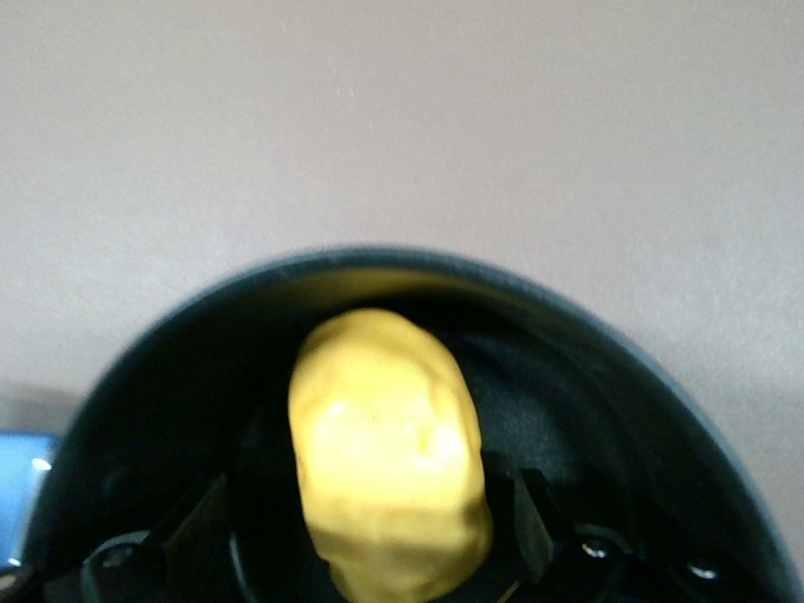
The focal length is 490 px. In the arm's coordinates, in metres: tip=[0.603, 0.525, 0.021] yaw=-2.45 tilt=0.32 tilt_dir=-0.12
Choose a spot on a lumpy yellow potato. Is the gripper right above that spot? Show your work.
Lumpy yellow potato: at (383, 417)
Spot straight below the gripper: (373, 480)
Offset right in the picture ≈ 0.013 m
Offset up in the picture ≈ 0.025 m
Picture right, in the arm's axes = (cos(yaw), sin(yaw)) = (cos(-2.45), sin(-2.45)) = (-0.770, -0.638)
Picture up, in the arm's axes = (-sin(yaw), cos(yaw)) = (0.638, -0.770)
Move = offset right * picture right + offset up * picture up = 0.013 * (-0.770, -0.638) + 0.025 * (0.638, -0.770) = (0.006, -0.028) m
Goal = tip + move = (0.603, 0.525) + (0.006, -0.028) = (0.609, 0.497) m
Length of the move = sqrt(0.006^2 + (-0.028)^2) = 0.029 m
Lined up (within 0.02 m)? 0.029 >= 0.02, so no
